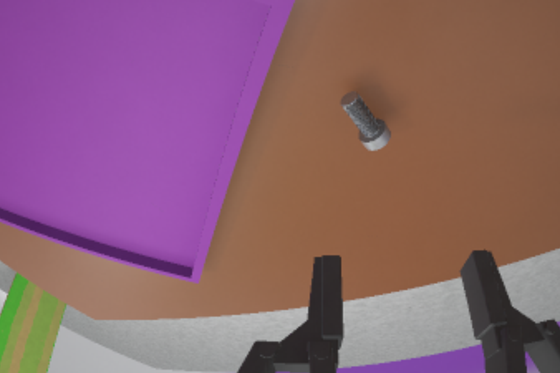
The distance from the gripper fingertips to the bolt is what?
~74 mm
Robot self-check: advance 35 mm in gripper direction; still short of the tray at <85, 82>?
yes
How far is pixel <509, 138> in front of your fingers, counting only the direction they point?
~86 mm
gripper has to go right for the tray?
no
